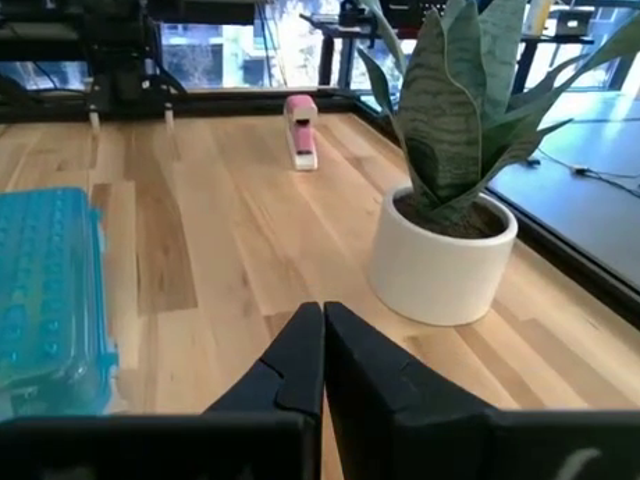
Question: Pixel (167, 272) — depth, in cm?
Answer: 35.8cm

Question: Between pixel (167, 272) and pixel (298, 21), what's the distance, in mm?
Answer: 3357mm

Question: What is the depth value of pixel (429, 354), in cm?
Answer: 31.3cm

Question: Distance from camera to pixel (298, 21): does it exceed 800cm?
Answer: no

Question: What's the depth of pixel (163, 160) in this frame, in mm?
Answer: 545mm

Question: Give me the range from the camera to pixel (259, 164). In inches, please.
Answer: 22.0in

